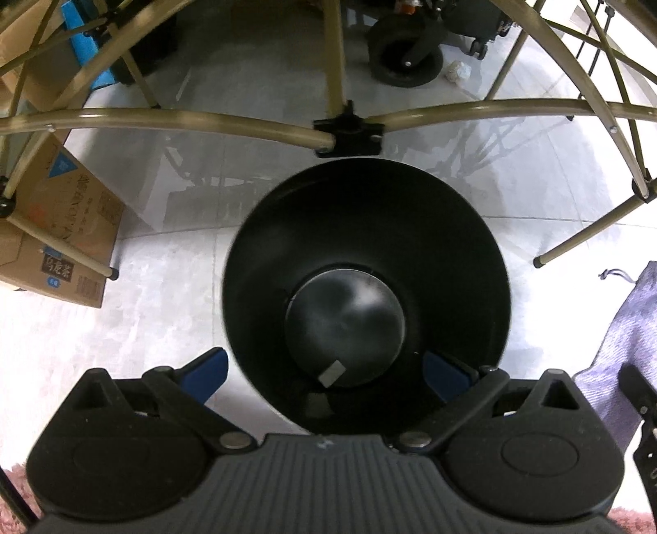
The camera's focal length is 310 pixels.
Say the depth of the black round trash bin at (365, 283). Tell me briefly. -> Approximately 469 mm.
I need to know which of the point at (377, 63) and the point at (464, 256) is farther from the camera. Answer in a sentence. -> That's the point at (377, 63).
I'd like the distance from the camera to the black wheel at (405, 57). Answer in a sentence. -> The camera is 515 mm from the black wheel at (405, 57).
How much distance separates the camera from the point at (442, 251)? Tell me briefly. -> 285 mm from the camera.
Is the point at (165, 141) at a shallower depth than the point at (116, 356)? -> no
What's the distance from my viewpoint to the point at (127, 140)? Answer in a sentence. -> I'd say 565 mm.
